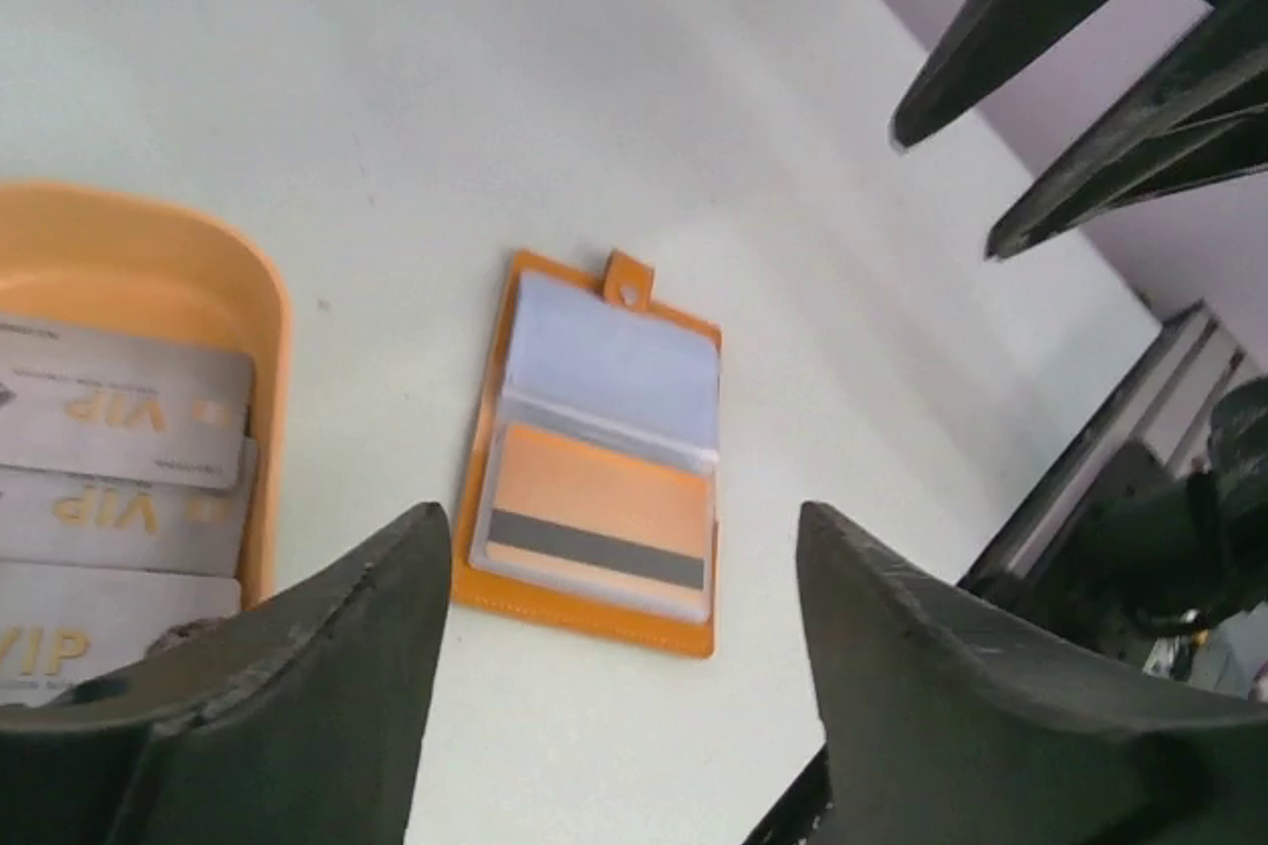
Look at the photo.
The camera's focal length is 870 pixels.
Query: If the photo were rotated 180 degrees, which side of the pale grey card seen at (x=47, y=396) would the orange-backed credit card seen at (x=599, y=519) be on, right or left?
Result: Left.
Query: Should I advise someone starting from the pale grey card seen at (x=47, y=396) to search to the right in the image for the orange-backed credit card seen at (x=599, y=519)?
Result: Yes.
